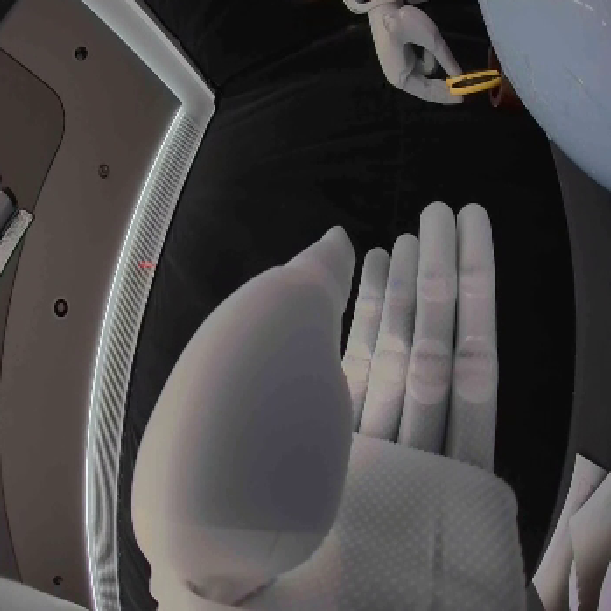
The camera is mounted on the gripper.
Query: Is it the case that the surface at x=104, y=422 lies farther from the camera than the surface at x=181, y=142? Answer yes or no.
Result: No
Query: In terms of distance to the camera, which is greater: the surface at x=499, y=139 or the surface at x=247, y=270?
Result: The surface at x=247, y=270
Query: Does the gap between the lens and the surface at x=361, y=62 exceed 20 in? Answer yes or no.
Result: Yes
Query: Tell me how far into the scene the surface at x=231, y=235 sits, measured from the camera. [inches]
Result: 37.8 in
